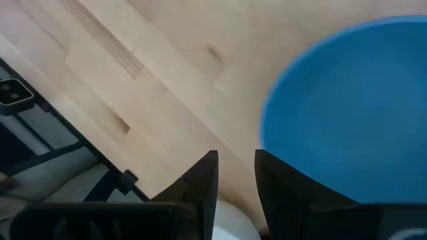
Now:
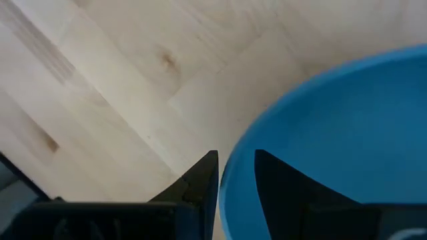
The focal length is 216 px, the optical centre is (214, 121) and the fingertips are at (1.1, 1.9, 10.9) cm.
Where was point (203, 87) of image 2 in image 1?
[239, 68]
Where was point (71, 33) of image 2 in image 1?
[143, 41]
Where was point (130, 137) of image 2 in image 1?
[185, 113]
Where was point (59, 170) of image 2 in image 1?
[129, 148]
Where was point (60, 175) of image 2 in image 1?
[130, 151]
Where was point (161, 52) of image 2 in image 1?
[208, 47]
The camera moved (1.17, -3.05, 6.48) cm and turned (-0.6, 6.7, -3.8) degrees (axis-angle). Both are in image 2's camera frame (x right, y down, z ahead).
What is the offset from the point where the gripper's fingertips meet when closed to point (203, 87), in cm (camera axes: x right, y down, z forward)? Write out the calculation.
In image 1: (239, 68)
Lens distortion: small
Corrected for the turn = (239, 68) rotated by (0.6, -6.7, 3.8) degrees = (217, 67)
Shift in y = 67 - 87 = -20 px
Pixels from centre = 67 - 121 = -54 px
Depth = (focal length * move down - pixels from centre * move ahead) / shift = (216 * (-3.05) - (-54) * 6.48) / (-20) = (-658.8 - (-349.92)) / (-20) = -308.88 / (-20) = 15.4 cm
Right of the camera = (x - centre x) * depth / focal length = (203 - 214) * 15.4 / 216 = -0.8 cm
Down from the camera = (y - centre y) * depth / focal length = (87 - 121) * 15.4 / 216 = -2.4 cm
Offset = (right, down, depth) - fingertips = (-0.8, -2.4, 15.4) - (1.1, 1.9, 10.9) = (-1.9, -4.3, 4.5) cm
Would closing now pinch that exact spot? no
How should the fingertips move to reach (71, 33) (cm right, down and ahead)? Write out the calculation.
In image 1: (143, 41)
Lens distortion: small
Corrected for the turn = (143, 41) rotated by (0.6, -6.7, 3.8) degrees = (119, 29)
Shift in x = 119 - 71 = 48 px
Pixels from centre = 119 - 214 = -95 px
Depth = (focal length * move right - pixels from centre * move ahead) / shift = (216 * 1.17 - (-95) * 6.48) / 48 = (252.72 - (-615.6)) / 48 = 868.32 / 48 = 18.1 cm
Right of the camera ≈ -12.1 cm
Down from the camera ≈ -7.5 cm
Offset = (right, down, depth) - fingertips = (-12.1, -7.5, 18.1) - (1.1, 1.9, 10.9) = (-13.2, -9.4, 7.2) cm
Would closing now pinch that exact spot? no
